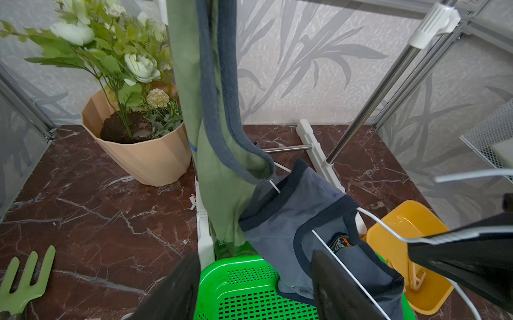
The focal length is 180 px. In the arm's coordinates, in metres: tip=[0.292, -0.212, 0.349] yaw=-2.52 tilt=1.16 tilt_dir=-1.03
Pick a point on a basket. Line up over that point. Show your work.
Basket: pixel (237, 295)
Spot straight below the gripper: (224, 300)
Offset right in the picture ≈ 0.024 m
Offset up in the picture ≈ 0.008 m
Picture right, in the arm's axes = (cos(yaw), sin(yaw)) = (cos(-2.52), sin(-2.52)) = (-0.813, -0.582)
Picture up, in the arm's axes = (-sin(yaw), cos(yaw)) = (0.582, -0.813)
Move = offset right × picture right + offset up × picture up = 0.024 × (-0.813, -0.582) + 0.008 × (0.582, -0.813) = (-0.015, -0.020) m
Target = tip + move = (0.292, -0.212) + (-0.015, -0.020) = (0.277, -0.232) m
Distance to move = √((-0.015)² + (-0.020)²) = 0.025 m
Lined up before moving (within 0.02 m)? 0.025 ≥ 0.02, so no
